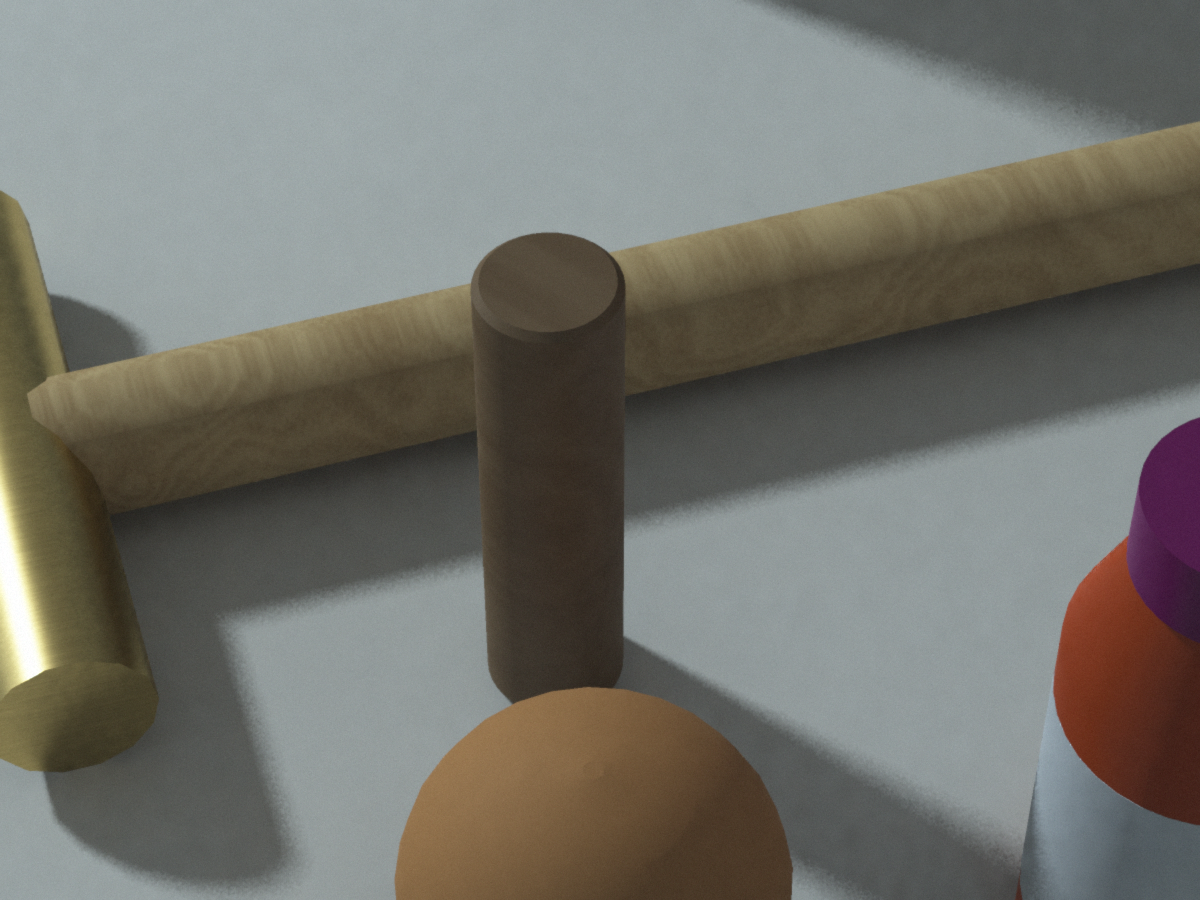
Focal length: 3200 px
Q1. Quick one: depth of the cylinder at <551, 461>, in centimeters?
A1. 46.5

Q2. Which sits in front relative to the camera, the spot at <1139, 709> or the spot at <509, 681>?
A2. spot at <1139, 709>

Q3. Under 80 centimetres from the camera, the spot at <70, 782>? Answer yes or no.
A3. Yes

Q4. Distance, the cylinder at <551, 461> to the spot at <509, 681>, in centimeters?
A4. 5.7

